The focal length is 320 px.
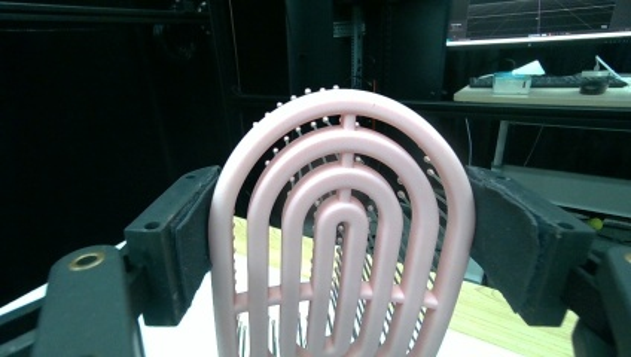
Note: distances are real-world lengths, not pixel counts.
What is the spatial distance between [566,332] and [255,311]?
0.331m

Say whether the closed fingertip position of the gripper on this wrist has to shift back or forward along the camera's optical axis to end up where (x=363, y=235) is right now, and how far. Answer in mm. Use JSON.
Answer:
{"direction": "back", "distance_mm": 20}

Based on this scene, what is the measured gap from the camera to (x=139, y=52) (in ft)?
3.581

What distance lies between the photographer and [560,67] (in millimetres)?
1241

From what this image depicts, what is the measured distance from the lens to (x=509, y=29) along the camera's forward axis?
1196mm

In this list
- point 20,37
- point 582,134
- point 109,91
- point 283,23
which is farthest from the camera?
point 582,134

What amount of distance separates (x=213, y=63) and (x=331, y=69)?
49.0 centimetres

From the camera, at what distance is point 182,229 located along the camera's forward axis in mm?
72

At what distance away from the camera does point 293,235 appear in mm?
89

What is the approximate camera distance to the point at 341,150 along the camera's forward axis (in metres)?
0.086

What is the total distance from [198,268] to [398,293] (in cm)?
5.7

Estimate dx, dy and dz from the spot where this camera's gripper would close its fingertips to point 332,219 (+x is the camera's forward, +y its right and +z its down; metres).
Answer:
(-0.022, -0.004, 0.005)

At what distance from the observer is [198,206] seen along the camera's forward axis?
0.266 ft

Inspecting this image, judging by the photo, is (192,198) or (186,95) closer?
(192,198)

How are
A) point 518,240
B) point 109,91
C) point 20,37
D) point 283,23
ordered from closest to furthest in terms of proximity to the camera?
point 518,240
point 20,37
point 109,91
point 283,23

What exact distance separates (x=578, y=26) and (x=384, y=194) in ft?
4.779

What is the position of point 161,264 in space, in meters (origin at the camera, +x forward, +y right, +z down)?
(0.068, -0.032, 0.018)

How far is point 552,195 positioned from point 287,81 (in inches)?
47.76

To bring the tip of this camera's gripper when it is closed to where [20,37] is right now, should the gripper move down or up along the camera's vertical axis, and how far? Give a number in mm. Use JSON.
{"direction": "up", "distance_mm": 355}

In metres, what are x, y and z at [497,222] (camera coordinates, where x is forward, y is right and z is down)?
(0.081, 0.046, 0.011)

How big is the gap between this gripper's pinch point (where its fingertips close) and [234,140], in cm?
134.7

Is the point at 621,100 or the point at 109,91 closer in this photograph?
the point at 621,100

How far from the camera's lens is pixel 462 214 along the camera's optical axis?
0.089m

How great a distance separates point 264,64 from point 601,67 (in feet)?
4.102

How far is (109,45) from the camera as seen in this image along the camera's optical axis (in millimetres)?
999

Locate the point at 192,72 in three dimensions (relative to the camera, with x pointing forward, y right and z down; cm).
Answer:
(129.5, -49.0, -42.7)

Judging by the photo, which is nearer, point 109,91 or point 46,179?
point 46,179
